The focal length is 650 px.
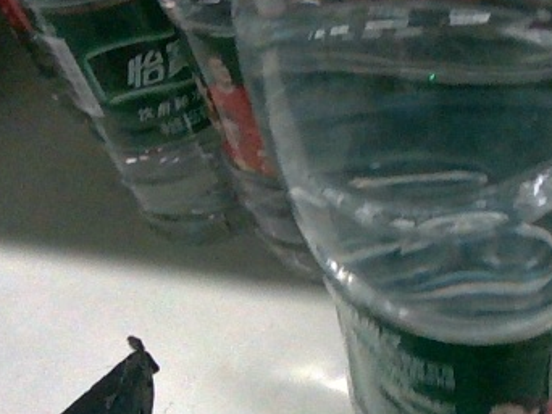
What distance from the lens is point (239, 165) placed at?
214 mm

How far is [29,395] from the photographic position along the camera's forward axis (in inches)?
9.94

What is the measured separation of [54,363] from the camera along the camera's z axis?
260mm

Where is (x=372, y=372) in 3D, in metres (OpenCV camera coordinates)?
(0.015, 0.026, 0.101)

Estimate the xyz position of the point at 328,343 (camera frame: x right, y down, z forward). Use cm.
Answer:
(1.9, 5.0, 23.5)

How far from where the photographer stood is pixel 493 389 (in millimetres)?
87

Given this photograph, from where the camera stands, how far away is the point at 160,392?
23.8 cm

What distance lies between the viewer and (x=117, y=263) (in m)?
0.29

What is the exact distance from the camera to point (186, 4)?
171 millimetres

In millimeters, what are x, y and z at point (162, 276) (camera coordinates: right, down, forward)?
(-47, 29, 280)

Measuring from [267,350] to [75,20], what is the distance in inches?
5.07

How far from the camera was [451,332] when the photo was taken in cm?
8.1

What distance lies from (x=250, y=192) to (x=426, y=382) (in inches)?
5.53

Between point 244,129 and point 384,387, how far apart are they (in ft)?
0.37

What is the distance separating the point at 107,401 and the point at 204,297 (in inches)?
7.00

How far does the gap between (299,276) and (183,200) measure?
5.5cm

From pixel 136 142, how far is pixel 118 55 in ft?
0.12

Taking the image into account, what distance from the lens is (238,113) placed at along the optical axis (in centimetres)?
19.2
